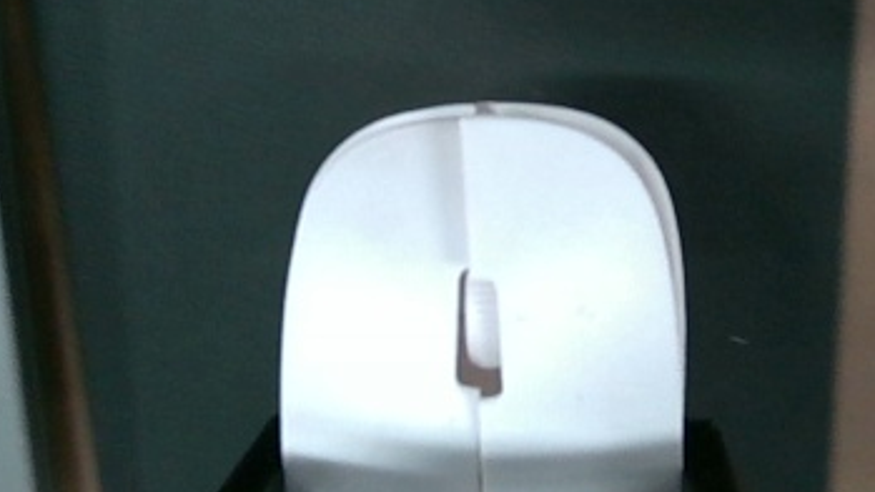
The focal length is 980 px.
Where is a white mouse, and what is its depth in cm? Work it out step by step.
Location: (485, 307)
Opposite edges: (282, 412), (680, 412)
Size in the image = 680 − 282 = 398 px
True size ≈ 5.6 cm
Distance from the camera = focal length × true size ÷ size in the image = 980 × 5.6 ÷ 398 = 13.8 cm
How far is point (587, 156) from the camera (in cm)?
13.4
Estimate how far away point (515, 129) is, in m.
0.134
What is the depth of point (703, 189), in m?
0.189
